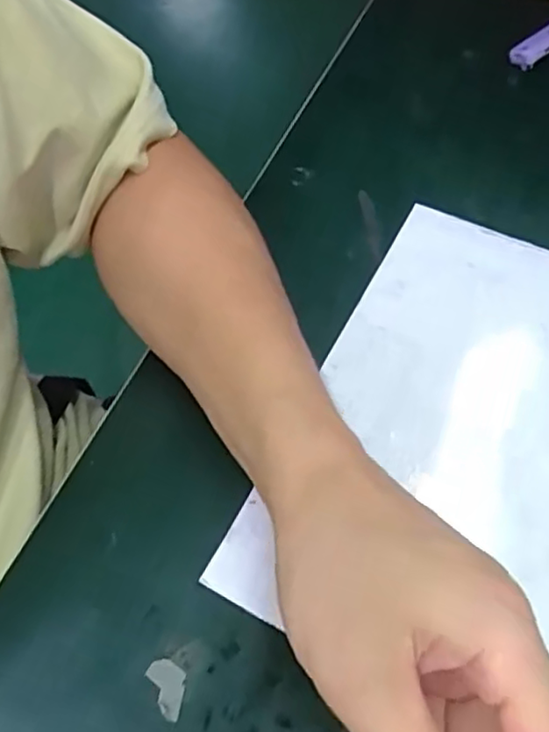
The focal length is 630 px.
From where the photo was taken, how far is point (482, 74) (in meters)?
0.43

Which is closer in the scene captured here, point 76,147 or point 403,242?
point 76,147

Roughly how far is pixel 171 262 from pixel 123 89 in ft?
0.30

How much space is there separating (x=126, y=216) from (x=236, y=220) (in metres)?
0.05

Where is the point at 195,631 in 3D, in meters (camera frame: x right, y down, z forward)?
(-0.032, 0.112, 0.279)

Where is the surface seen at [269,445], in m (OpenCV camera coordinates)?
(0.000, 0.027, 0.221)

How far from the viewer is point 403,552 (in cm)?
18.8

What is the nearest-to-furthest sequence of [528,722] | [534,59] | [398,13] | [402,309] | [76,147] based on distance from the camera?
[528,722]
[76,147]
[402,309]
[534,59]
[398,13]

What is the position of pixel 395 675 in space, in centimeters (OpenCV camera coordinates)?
(3.6, 8.8, 18.2)

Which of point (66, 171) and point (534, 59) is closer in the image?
point (66, 171)

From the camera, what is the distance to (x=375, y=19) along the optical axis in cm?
51.5

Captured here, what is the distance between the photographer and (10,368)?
33.8 cm

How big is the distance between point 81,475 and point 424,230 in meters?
0.23

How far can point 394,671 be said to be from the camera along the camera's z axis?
18.2 cm

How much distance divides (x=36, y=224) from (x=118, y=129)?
0.195ft

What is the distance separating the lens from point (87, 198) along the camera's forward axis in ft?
1.03

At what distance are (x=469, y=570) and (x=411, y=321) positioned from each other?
0.17 m

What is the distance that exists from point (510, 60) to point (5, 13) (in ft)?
1.10

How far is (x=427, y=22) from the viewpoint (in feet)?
1.61

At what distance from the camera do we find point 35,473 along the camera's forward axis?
369 millimetres

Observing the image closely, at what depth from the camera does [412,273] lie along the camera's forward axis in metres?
0.35

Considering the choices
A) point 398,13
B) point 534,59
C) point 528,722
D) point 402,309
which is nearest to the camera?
point 528,722

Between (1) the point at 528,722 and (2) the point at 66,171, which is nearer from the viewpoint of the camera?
(1) the point at 528,722
